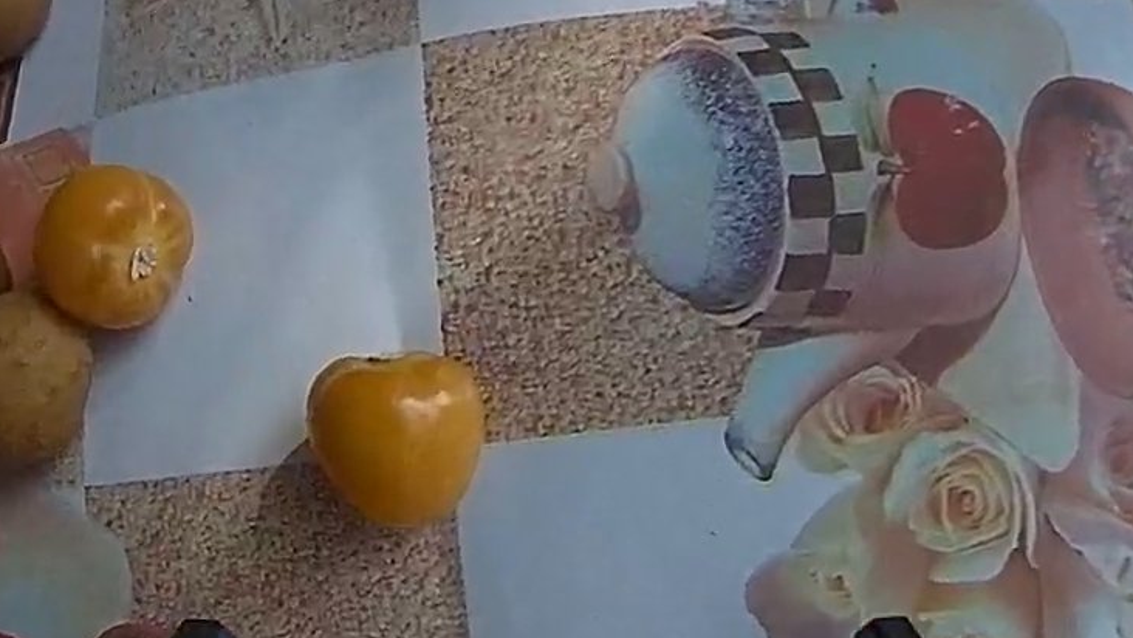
Side to side, the width of the yellow tomato near 397,429 is about 2.2 cm.
The brown fruit near 19,367 appears at a camera distance of 12.5 cm.
distance from the brown fruit near 19,367 to the yellow tomato near 397,429 is roughly 6.0 cm
